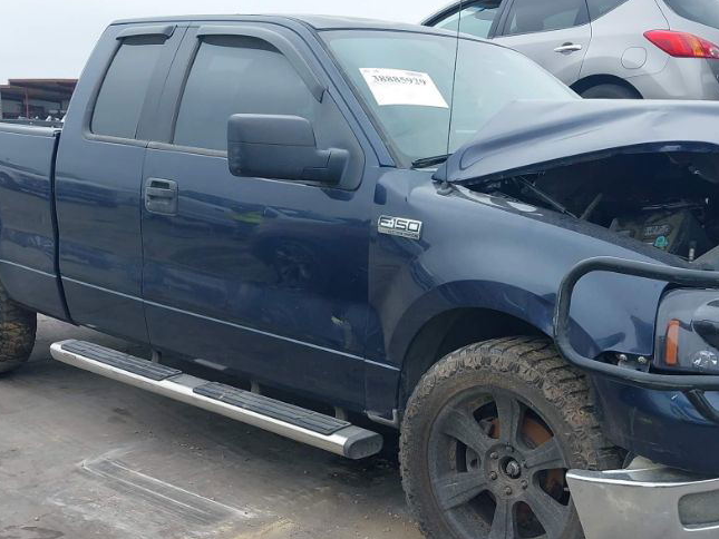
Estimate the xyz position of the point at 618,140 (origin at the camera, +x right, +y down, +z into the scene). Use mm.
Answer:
(784, -391, 2939)

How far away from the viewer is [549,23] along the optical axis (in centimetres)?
815

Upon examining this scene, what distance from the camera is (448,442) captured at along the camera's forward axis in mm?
3220

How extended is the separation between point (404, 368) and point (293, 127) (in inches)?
36.1

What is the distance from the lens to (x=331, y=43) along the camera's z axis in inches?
152

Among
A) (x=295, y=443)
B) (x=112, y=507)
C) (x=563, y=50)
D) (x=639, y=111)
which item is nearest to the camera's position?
(x=639, y=111)

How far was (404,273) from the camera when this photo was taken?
3314 millimetres

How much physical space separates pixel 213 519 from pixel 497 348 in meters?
1.45

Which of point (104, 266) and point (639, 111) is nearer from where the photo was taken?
point (639, 111)

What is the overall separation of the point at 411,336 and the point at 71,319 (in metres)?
2.30

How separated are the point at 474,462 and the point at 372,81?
4.93 feet

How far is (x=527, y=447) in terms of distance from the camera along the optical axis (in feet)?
9.90

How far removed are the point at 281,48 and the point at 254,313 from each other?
105 centimetres

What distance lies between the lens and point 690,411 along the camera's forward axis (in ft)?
8.42

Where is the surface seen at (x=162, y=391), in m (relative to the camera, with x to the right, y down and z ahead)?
(-0.85, 0.53, 4.23)

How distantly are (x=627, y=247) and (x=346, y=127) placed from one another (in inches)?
48.2

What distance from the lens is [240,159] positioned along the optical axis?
3.47 meters

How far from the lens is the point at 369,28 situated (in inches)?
162

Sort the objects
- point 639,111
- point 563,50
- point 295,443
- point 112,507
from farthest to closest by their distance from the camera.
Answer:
1. point 563,50
2. point 295,443
3. point 112,507
4. point 639,111

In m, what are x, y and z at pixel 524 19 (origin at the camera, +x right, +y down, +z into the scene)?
(1.40, -2.12, 8.35)

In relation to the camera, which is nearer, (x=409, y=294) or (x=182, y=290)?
(x=409, y=294)

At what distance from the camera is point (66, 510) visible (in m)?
3.87

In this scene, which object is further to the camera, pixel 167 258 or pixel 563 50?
pixel 563 50
